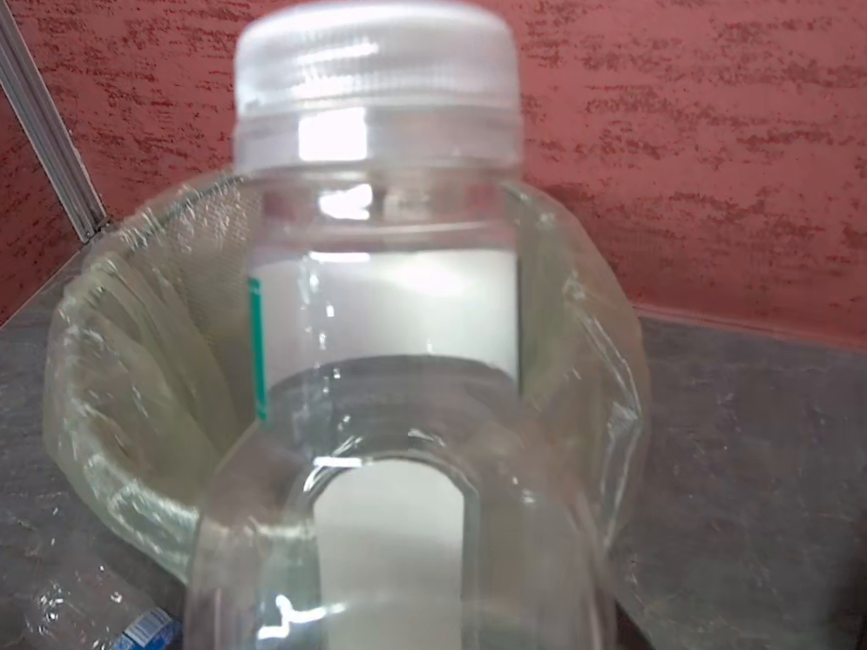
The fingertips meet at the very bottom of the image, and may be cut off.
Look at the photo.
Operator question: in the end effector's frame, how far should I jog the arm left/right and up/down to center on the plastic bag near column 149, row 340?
left by 14.4 cm / down by 8.4 cm
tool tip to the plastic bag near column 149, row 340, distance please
approx. 27.9 cm
